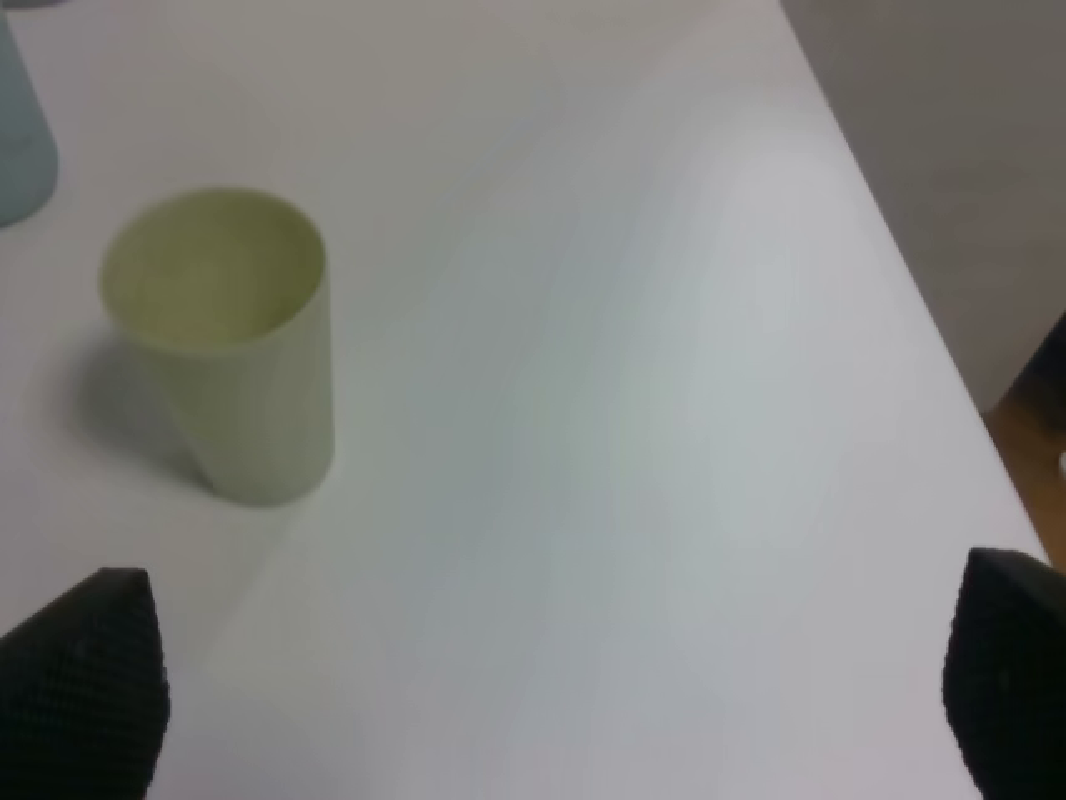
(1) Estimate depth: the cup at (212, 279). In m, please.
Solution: Approx. 0.356 meters.
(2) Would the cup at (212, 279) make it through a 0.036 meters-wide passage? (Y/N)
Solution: N.
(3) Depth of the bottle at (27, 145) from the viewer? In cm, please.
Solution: Approx. 45.4 centimeters.
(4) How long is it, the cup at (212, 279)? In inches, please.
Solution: Approx. 4.5 inches.
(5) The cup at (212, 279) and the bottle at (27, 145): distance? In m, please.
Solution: Approx. 0.165 meters.
